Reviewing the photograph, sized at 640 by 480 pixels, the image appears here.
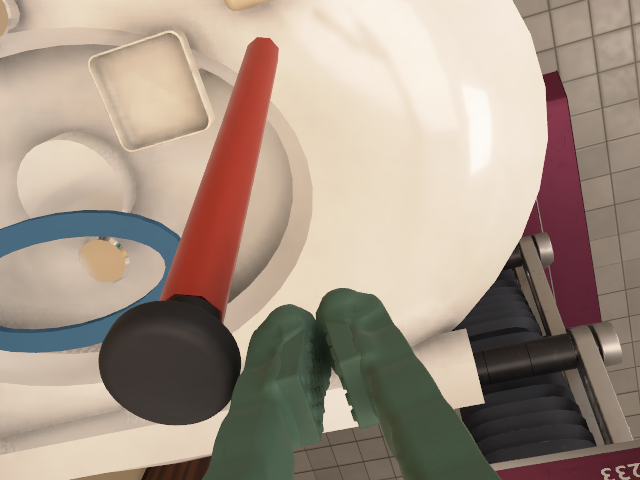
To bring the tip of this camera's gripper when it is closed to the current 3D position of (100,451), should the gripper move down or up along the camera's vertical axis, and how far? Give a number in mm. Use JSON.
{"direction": "down", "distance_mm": 203}

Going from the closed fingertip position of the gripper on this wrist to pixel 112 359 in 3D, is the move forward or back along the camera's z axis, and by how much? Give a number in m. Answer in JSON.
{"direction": "back", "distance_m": 0.022}

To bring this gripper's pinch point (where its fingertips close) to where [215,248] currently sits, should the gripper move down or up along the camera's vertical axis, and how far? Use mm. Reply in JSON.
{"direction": "up", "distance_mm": 26}

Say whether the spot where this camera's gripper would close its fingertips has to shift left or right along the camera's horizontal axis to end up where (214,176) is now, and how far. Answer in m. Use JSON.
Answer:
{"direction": "left", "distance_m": 0.040}

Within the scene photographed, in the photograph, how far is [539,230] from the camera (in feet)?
3.968

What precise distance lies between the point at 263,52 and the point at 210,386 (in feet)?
0.764

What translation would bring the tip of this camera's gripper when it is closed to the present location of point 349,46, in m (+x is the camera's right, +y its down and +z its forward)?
(0.024, -0.190, 0.331)

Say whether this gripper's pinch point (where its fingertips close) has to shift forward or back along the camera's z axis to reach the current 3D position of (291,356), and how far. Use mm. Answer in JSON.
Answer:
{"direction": "back", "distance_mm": 27}

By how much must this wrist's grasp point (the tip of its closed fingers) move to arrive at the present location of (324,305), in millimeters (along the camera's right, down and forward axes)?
(0, -11, -10)

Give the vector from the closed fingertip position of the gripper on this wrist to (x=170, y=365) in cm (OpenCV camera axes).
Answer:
(-3.8, 0.3, -2.2)

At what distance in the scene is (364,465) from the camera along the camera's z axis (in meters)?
1.829

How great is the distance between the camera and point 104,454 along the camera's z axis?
65.9 cm

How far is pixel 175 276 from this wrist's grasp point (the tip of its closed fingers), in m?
0.048

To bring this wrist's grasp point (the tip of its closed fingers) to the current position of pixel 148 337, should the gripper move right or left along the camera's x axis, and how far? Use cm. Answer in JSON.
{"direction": "left", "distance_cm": 4.2}

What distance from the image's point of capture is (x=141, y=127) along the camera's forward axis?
54.0 centimetres

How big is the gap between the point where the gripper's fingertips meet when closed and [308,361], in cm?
2.5

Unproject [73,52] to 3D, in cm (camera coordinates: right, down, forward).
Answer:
(-26.3, -20.0, 64.1)

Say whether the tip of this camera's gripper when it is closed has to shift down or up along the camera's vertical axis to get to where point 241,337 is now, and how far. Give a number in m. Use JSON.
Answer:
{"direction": "down", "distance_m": 0.075}
